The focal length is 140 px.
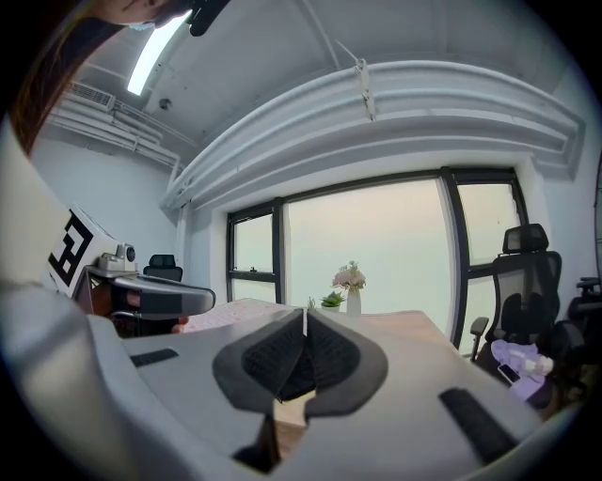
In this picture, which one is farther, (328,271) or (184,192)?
(184,192)

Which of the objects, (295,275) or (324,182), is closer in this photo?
(324,182)

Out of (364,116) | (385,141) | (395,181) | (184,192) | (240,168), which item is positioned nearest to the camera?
(364,116)

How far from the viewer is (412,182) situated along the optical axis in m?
1.066

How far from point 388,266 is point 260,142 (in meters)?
1.485

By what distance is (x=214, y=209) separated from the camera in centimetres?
178.9

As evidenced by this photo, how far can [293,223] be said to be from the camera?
1579 mm

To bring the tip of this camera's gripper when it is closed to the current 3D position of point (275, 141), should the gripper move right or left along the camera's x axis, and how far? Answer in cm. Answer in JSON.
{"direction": "left", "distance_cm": 22.5}

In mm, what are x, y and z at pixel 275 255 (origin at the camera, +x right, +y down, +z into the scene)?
(-323, 162, 1523)

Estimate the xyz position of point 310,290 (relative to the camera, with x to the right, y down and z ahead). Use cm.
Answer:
(6.3, 52.2, 141.6)

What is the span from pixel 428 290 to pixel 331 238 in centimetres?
99.9

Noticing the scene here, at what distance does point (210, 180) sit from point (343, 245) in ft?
5.433

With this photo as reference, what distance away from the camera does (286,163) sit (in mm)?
1249

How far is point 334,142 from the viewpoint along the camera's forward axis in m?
1.051

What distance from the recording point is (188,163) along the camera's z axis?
1944 mm

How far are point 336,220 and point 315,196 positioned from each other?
0.344 meters

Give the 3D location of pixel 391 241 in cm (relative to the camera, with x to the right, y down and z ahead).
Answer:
(75.4, 1.4, 112.0)

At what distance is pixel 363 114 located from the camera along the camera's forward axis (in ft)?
2.361

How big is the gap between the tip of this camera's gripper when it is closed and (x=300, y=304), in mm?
1496

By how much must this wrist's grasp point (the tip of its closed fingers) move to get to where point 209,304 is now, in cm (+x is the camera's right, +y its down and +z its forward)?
(-9.2, 1.4, 1.7)

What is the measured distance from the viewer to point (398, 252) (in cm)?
108.7

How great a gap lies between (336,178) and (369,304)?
46.69 inches

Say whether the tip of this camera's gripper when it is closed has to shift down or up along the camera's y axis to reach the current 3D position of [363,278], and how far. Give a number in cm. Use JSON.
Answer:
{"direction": "down", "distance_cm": 13.6}

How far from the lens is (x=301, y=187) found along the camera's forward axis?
138.5 cm

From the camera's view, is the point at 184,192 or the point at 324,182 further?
the point at 184,192

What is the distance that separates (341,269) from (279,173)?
1.064 m

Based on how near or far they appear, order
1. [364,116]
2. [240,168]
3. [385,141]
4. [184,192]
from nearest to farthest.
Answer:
[364,116], [385,141], [240,168], [184,192]
